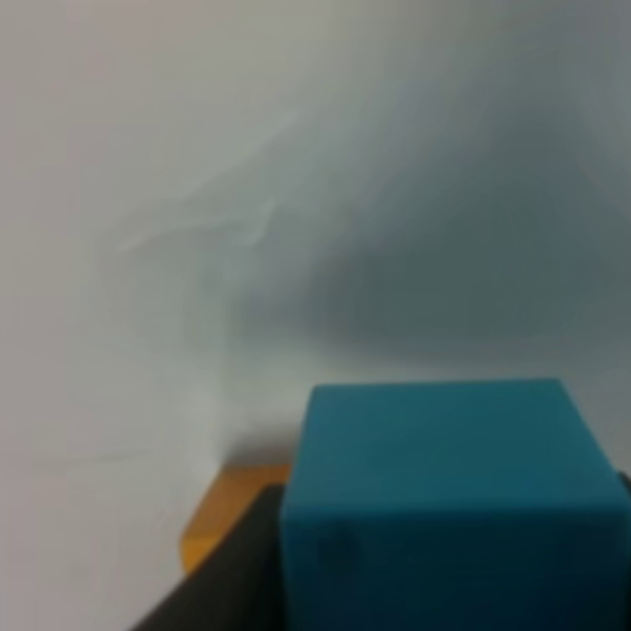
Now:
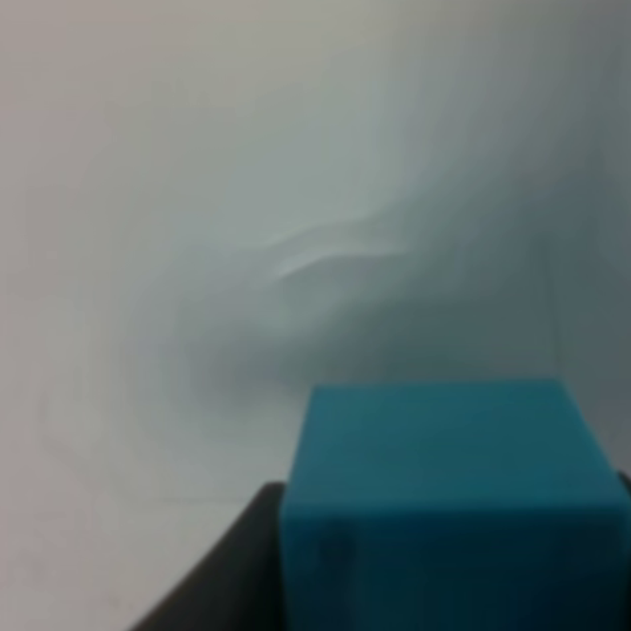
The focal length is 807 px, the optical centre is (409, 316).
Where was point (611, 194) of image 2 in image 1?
[406, 163]
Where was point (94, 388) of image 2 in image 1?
out of view
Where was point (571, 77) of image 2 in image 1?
[358, 63]
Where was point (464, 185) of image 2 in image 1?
[278, 167]
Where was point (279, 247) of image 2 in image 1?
[121, 238]
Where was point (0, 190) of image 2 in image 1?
out of view
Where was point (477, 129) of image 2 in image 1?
[282, 116]
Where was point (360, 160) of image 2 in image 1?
[183, 153]
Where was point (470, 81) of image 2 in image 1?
[271, 74]
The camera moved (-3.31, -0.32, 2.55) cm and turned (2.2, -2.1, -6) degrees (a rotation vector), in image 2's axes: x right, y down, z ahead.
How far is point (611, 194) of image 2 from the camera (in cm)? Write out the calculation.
Same point in image 1: (406, 163)
Lens distortion: small
With the camera's turn undone = (406, 163) rotated by (-2.2, 2.1, 6) degrees = (450, 197)
Shift in x = 450 - 611 = -161 px
Pixels from centre = 450 - 409 = 41 px
Depth = (focal length * move right - pixels from centre * move ahead) / shift = (807 * (-3.31) - 41 * 2.55) / (-161) = (-2671.17 - 104.55) / (-161) = -2775.72 / (-161) = 17.2 cm
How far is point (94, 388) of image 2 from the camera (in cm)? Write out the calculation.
Same point in image 1: out of view, so can't triangulate
Depth by eye: about 18.5 cm
